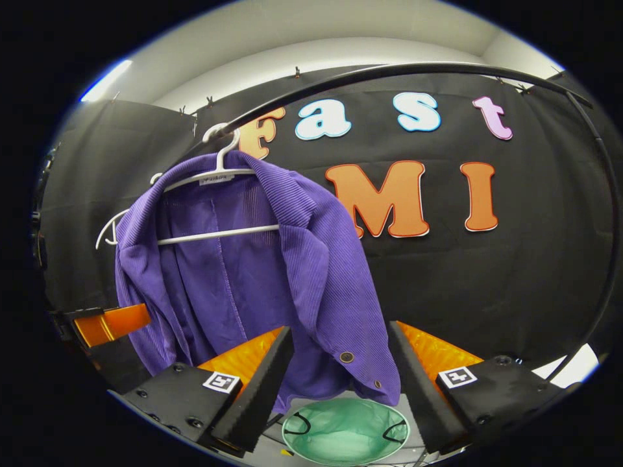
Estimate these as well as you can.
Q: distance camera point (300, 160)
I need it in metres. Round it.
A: 0.85 m
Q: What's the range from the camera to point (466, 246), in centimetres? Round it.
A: 68 cm
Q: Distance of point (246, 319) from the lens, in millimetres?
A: 351 mm
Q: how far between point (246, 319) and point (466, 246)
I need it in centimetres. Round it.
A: 83 cm
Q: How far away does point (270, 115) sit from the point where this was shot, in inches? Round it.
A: 35 in
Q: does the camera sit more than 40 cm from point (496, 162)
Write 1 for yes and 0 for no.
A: 1
